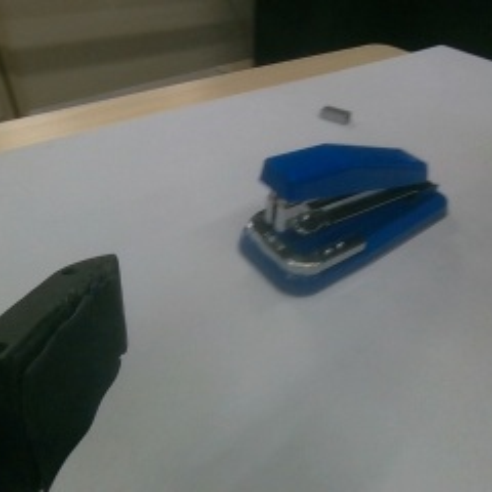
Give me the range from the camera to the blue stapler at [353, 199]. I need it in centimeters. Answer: 24.4cm.
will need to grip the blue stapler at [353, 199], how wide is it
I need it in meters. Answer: 0.071m.
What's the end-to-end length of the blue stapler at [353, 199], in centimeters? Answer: 11.2cm.
